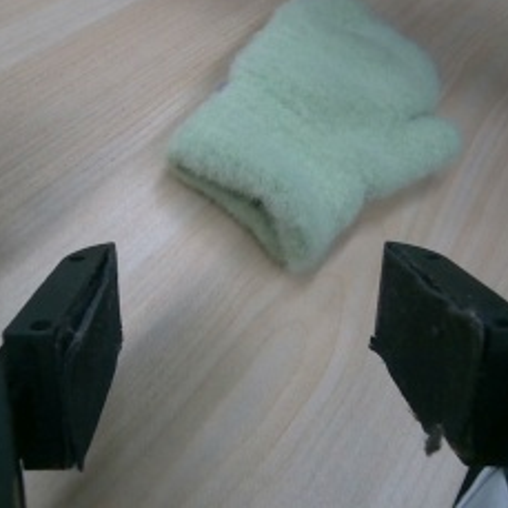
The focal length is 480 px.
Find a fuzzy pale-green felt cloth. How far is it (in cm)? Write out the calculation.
Pixel: (318, 131)
Edges: (236, 59), (390, 189)
Span in the image = sqrt((390 - 236)^2 + (189 - 59)^2) = 202 px
Physical span ≈ 6.9 cm
Depth = focal length * physical span / span in the image = 480 * 6.9 / 202 = 16.4 cm
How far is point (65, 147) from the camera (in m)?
0.153
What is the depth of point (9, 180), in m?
0.143
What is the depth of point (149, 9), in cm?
19.1
